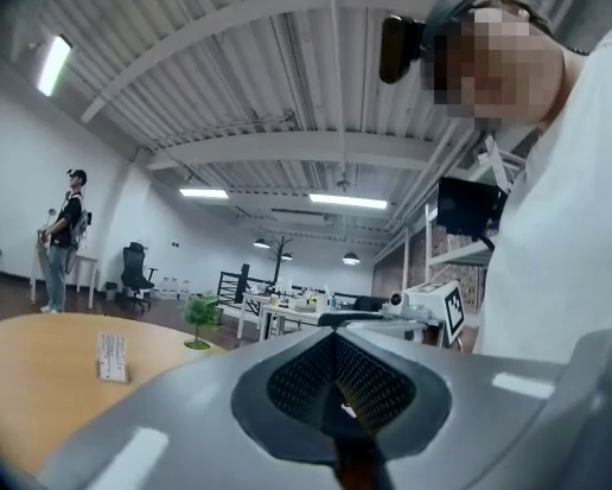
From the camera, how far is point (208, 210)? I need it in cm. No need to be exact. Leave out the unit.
507

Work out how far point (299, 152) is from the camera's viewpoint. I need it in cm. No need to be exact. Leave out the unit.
214

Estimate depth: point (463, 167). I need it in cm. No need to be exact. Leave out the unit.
165

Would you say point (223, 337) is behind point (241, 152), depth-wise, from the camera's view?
yes

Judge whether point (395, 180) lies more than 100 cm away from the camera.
yes

